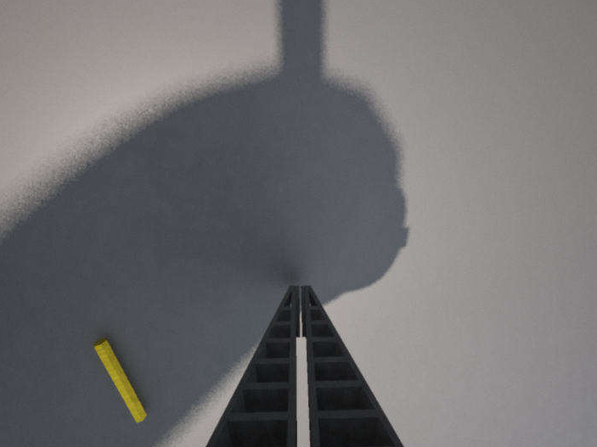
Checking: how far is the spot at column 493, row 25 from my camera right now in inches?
4.8 inches
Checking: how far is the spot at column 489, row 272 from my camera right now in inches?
7.0 inches
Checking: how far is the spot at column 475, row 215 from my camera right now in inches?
6.3 inches
